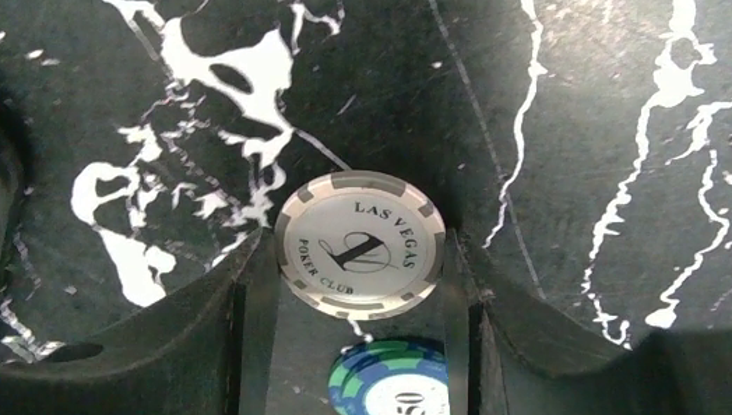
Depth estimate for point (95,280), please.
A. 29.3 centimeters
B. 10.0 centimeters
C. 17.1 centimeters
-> C
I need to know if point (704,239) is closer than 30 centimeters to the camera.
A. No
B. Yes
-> B
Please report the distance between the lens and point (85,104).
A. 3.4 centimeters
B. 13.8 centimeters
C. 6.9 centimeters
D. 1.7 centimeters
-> B
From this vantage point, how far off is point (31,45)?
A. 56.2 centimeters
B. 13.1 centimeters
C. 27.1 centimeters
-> B
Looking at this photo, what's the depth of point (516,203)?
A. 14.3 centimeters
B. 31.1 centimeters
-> A
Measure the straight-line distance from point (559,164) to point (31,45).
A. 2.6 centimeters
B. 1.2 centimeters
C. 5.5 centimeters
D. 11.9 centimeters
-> D
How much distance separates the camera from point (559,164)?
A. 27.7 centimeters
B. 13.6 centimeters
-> B
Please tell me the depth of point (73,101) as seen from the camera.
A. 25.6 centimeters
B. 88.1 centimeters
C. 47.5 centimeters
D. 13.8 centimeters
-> D
